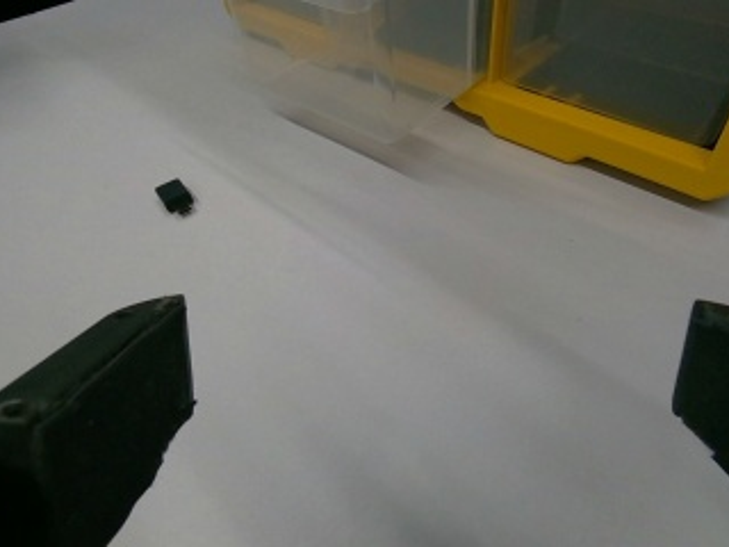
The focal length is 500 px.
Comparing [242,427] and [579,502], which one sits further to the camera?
[242,427]

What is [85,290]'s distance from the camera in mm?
236

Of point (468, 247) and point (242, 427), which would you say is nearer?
point (242, 427)

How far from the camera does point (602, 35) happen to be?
228 millimetres

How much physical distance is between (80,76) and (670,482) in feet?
1.537

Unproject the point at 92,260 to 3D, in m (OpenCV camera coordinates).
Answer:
(-0.135, -0.006, 0.250)

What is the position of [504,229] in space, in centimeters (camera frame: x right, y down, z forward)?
(6.6, -2.1, 23.2)

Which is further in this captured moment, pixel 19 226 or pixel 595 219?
pixel 19 226

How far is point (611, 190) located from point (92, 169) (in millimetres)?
297

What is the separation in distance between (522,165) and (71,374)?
245mm

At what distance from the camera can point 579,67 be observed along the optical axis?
0.797ft

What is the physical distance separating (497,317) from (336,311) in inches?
2.63

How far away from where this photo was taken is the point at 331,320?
20.7 centimetres

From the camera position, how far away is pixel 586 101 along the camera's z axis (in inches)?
9.87

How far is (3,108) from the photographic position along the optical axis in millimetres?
379

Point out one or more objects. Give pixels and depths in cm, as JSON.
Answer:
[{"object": "drawer", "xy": [356, 69], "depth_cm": 23.2}]

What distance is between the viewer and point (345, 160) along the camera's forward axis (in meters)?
0.283

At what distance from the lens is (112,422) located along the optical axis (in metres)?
0.068
